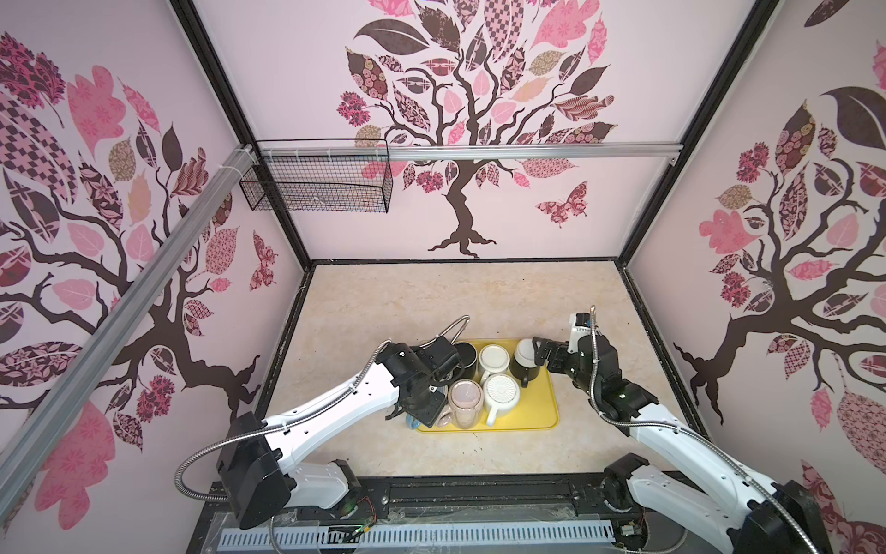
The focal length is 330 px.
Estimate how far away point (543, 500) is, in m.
0.757
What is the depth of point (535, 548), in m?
0.701
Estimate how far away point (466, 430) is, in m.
0.847
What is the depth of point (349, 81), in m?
0.815
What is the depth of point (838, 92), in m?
0.589
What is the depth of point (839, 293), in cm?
58.7
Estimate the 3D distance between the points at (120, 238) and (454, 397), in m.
0.696
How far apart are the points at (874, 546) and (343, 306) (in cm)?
124.5
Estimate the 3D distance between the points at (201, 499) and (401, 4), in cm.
95.0
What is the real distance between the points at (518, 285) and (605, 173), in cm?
44.5
